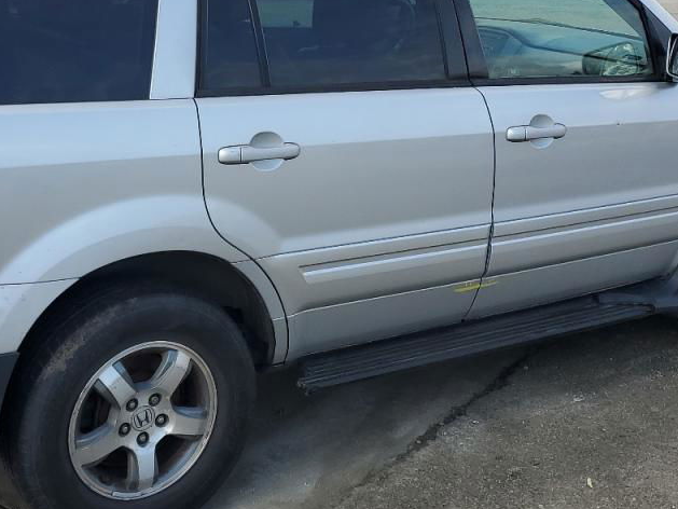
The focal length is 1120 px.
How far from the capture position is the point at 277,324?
11.3ft

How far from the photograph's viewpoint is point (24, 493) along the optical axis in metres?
3.05

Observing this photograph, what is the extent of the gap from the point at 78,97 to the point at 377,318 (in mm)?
1316

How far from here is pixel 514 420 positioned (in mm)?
4215

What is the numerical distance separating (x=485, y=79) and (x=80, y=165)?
1536 millimetres

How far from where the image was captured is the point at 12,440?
301cm

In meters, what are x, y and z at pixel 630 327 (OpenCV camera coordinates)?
(1.28, 0.32, 5.18)

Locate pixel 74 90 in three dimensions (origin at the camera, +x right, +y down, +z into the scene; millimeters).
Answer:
(-699, -435, 2904)

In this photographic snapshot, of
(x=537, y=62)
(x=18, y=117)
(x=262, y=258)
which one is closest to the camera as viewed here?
(x=18, y=117)

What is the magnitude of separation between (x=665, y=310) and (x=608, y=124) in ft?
3.02

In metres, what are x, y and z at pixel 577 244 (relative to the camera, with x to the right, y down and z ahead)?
(0.85, -0.04, 4.15)

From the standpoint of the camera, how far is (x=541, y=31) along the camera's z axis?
165 inches

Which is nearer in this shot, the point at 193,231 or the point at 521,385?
the point at 193,231

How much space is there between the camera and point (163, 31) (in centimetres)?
308

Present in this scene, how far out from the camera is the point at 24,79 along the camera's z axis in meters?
2.83

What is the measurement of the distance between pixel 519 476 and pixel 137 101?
1.79m

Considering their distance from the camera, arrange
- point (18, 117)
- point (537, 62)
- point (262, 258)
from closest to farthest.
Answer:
point (18, 117), point (262, 258), point (537, 62)

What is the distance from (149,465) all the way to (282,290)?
2.12 ft

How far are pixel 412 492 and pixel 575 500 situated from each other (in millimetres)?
504

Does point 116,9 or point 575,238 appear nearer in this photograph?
point 116,9

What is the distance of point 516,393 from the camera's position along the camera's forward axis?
445 centimetres

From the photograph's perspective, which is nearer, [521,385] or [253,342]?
[253,342]

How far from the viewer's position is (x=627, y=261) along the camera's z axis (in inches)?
174
